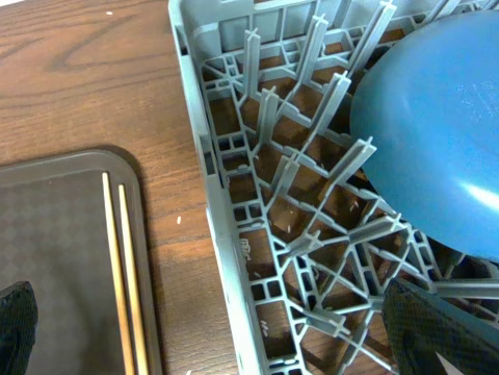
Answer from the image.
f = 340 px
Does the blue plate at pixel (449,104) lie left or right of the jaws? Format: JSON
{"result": "right"}
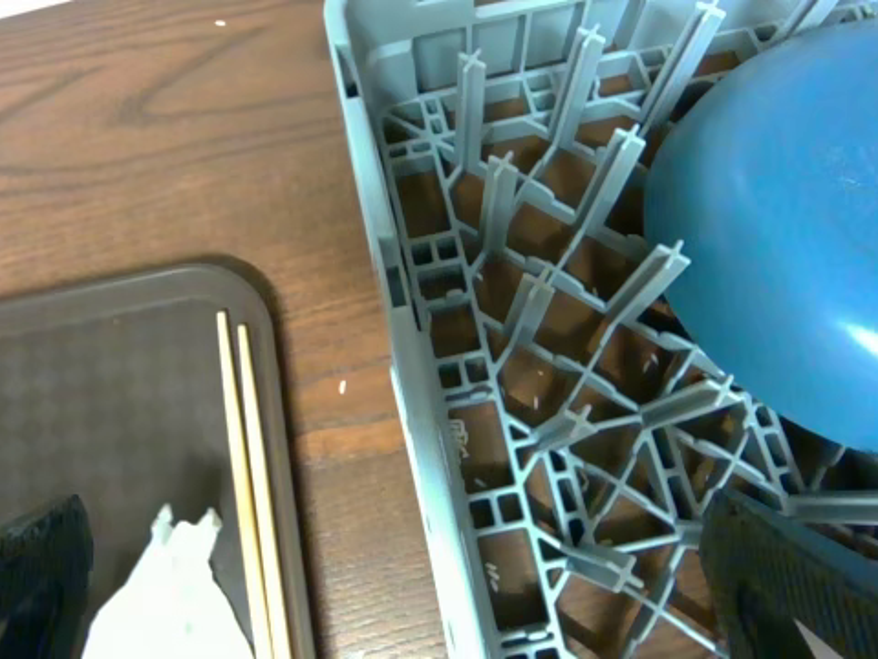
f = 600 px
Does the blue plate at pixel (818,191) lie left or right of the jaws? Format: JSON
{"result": "right"}
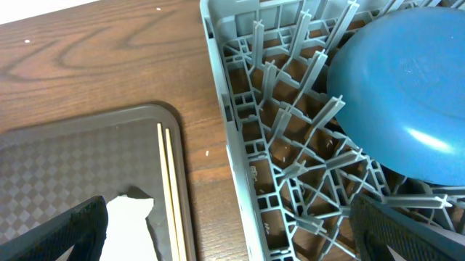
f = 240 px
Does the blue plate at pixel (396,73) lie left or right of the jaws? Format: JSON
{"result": "right"}
